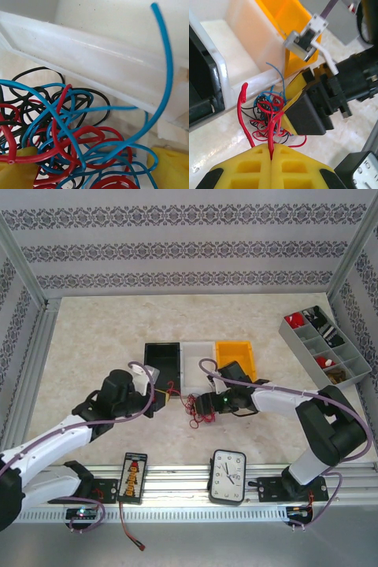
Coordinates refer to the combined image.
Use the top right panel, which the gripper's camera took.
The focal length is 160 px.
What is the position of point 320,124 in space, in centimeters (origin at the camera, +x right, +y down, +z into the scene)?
(4.6, 3.6, 19.4)

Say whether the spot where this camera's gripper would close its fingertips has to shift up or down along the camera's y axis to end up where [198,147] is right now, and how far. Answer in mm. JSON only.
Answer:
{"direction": "down", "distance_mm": 32}

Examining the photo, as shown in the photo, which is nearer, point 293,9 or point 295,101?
point 295,101

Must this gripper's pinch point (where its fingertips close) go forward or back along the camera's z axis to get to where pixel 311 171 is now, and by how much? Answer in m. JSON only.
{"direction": "back", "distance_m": 0.030}

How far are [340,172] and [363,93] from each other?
145 mm

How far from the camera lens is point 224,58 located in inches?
10.25

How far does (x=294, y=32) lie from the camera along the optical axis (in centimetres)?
19.4

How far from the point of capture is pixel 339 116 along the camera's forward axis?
361 mm

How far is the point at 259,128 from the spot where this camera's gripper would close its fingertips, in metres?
0.154

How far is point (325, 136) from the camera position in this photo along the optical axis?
0.313 metres

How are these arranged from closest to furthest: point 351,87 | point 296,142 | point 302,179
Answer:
point 302,179, point 351,87, point 296,142

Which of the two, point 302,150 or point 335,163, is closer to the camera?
point 302,150

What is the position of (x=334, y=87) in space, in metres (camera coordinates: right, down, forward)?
(0.058, -0.008, 0.186)

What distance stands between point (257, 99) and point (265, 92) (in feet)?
0.083

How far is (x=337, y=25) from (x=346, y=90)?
0.377 metres

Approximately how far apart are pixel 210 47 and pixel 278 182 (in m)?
0.161

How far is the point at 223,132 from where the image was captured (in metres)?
0.210

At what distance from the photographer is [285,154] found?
78 millimetres

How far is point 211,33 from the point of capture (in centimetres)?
26.7

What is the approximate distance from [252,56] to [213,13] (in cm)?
11.1

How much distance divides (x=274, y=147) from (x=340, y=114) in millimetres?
311

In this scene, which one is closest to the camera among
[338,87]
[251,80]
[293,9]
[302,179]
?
[302,179]

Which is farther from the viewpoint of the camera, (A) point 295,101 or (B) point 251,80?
(B) point 251,80

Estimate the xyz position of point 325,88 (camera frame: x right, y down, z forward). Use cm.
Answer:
(5.0, -0.7, 19.4)

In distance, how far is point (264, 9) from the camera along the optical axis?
256 mm

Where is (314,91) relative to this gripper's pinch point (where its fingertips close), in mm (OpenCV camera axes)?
(44, -39, 94)

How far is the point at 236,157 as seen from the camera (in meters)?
0.071
